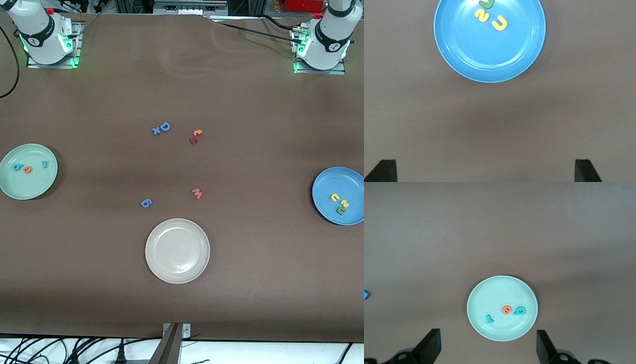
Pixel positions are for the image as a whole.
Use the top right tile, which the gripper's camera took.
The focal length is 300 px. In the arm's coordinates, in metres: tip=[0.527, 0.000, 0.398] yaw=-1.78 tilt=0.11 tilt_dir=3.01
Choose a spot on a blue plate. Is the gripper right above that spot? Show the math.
Blue plate: at (488, 56)
Spot straight below the gripper: (498, 43)
Error right in the picture ≈ -0.018 m
Error up in the picture ≈ -0.024 m
Picture right, in the arm's axes = (cos(yaw), sin(yaw)) = (cos(-1.78), sin(-1.78)) = (-0.208, -0.978)
Picture up, in the arm's axes = (-sin(yaw), cos(yaw)) = (0.978, -0.208)
Move = error right · picture right + error up · picture up = -0.018 · (-0.208, -0.978) + (-0.024) · (0.978, -0.208) = (-0.020, 0.023) m
Goal = tip + move = (0.527, 0.000) + (-0.020, 0.023) = (0.507, 0.023) m
Length of the move = √((-0.020)² + 0.023²) = 0.030 m
Lined up (within 0.02 m)? 0.030 ≥ 0.02, so no
